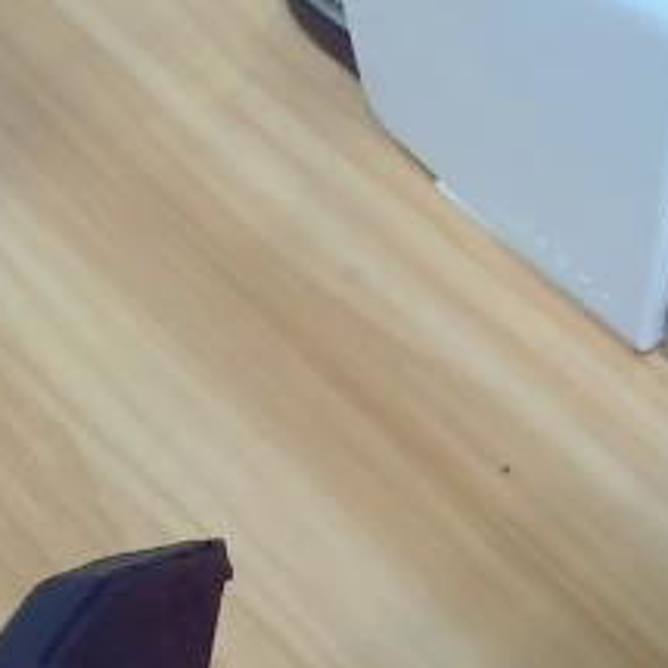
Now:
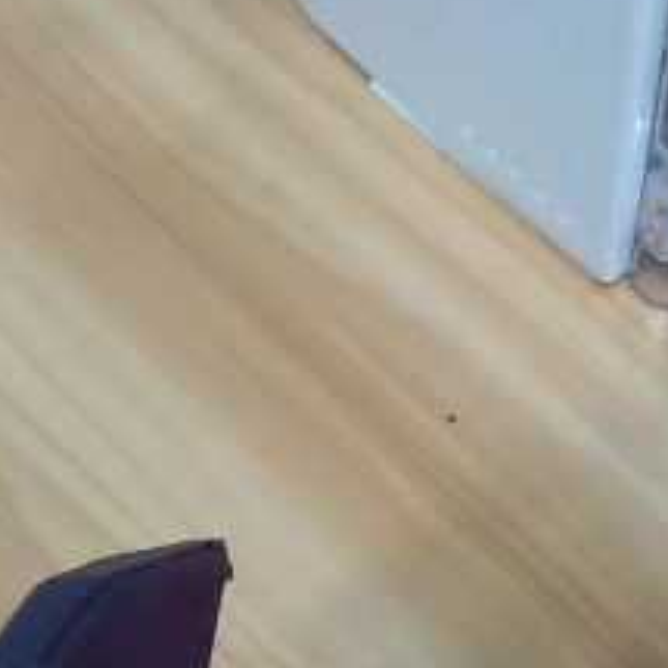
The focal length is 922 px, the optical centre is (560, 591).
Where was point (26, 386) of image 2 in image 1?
[134, 441]
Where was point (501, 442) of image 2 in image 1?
[549, 490]
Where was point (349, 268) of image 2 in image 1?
[416, 339]
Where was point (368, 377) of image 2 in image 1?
[431, 433]
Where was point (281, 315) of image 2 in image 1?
[356, 379]
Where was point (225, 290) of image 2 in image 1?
[307, 358]
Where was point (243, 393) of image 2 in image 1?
[323, 446]
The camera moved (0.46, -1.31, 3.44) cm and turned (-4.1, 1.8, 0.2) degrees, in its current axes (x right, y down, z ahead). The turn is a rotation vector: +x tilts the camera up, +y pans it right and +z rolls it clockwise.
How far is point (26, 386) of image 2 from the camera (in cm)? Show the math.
In image 1: (134, 441)
Lens distortion: small
With the camera's turn undone = (134, 441) rotated by (4.1, -1.8, -0.2) degrees = (91, 371)
Shift in x = 91 − 26 = 65 px
Pixels from centre = 91 − 560 = -469 px
Depth = (focal length × move right − pixels from centre × move ahead) / shift = (922 × 0.46 − (-469) × 3.44) / 65 = (424.12 − (-1613.36)) / 65 = 2037.48 / 65 = 31.3 cm
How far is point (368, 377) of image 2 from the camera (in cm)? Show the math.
In image 1: (431, 433)
Lens distortion: small
With the camera's turn undone = (431, 433) rotated by (4.1, -1.8, -0.2) degrees = (398, 364)
Shift in x = 398 − 368 = 30 px
Pixels from centre = 398 − 560 = -162 px
Depth = (focal length × move right − pixels from centre × move ahead) / shift = (922 × 0.46 − (-162) × 3.44) / 30 = (424.12 − (-557.28)) / 30 = 981.4 / 30 = 32.7 cm
